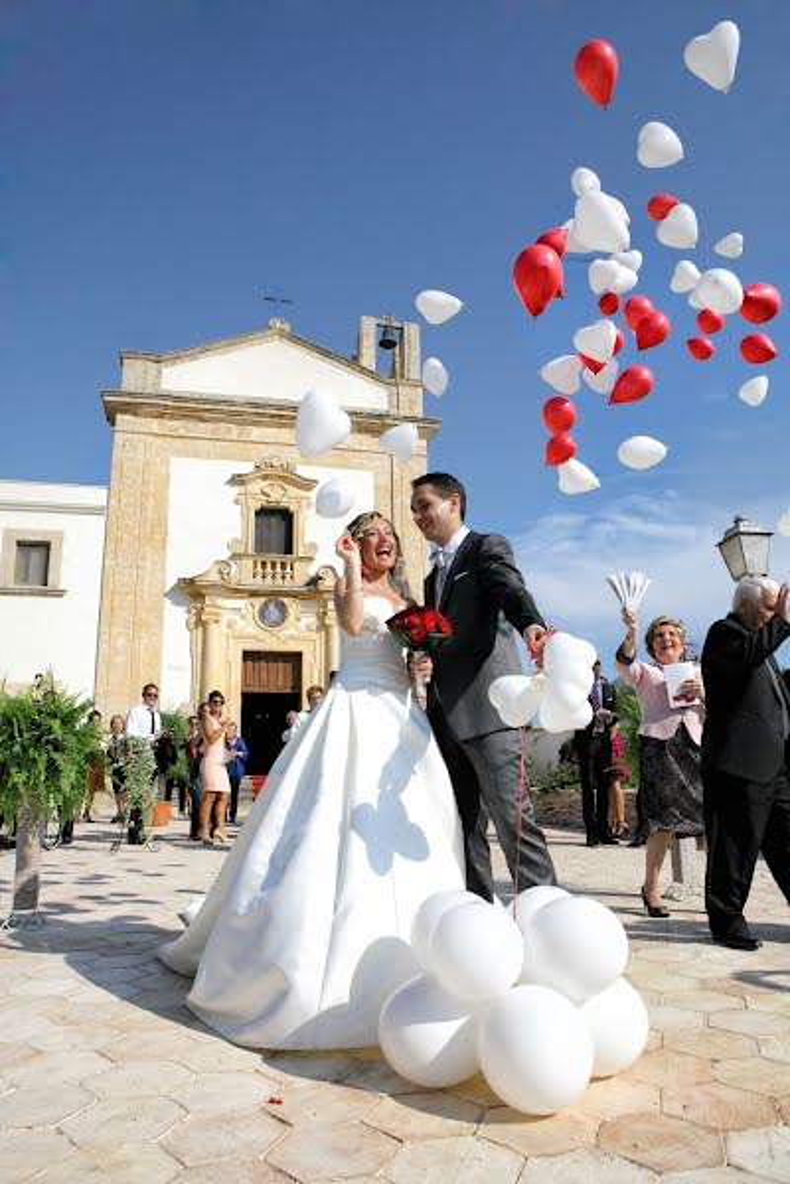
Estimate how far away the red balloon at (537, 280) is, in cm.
364.3
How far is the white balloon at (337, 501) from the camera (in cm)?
350.6
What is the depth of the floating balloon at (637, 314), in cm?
442.2
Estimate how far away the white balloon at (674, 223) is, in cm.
441.2
